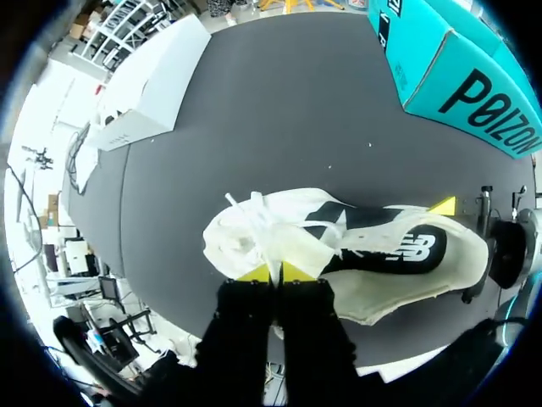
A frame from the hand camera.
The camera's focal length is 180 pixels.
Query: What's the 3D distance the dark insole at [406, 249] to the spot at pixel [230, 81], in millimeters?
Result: 352 mm
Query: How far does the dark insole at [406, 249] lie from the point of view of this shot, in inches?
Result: 5.6 in
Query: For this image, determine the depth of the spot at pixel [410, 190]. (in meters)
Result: 0.175 m
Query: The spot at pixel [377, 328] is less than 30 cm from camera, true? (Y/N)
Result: Y
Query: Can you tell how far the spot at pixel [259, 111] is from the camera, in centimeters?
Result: 23.5 cm
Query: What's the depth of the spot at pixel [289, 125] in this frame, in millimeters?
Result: 222 mm
